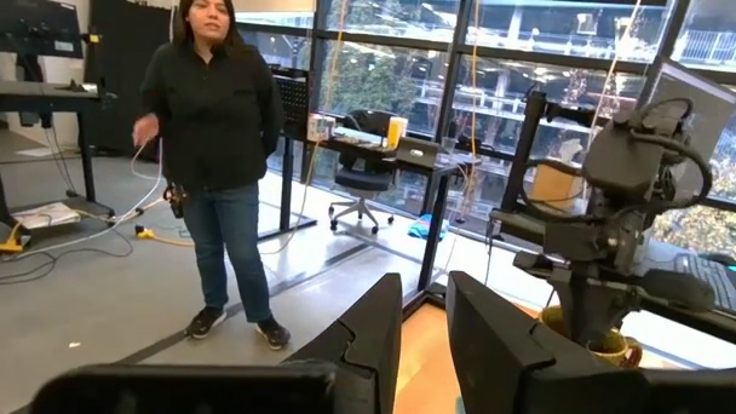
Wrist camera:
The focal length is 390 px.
Measured only along the gripper's pointing direction, how far away from the fingertips is the brown mug?
a) 274 millimetres b) 399 millimetres
a
What left-right and up-down translation of the end effector aligns it with the brown mug, leaving depth alone?
a) 253 millimetres to the right and 237 millimetres down b) 253 millimetres to the right and 237 millimetres up c) 253 millimetres to the left and 237 millimetres up d) 253 millimetres to the left and 237 millimetres down
a
